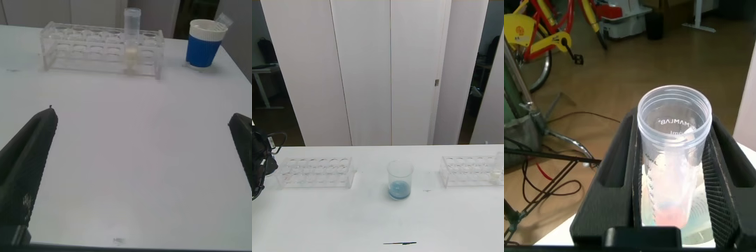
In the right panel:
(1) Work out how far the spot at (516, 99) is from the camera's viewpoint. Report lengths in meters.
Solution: 1.400
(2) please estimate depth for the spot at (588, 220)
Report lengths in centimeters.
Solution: 6.8
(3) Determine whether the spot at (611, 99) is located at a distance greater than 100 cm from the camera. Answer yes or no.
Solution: Yes.
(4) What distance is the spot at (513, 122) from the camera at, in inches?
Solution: 50.5
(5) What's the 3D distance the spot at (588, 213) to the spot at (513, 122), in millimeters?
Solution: 1362
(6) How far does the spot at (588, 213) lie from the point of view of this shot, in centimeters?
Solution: 7.0
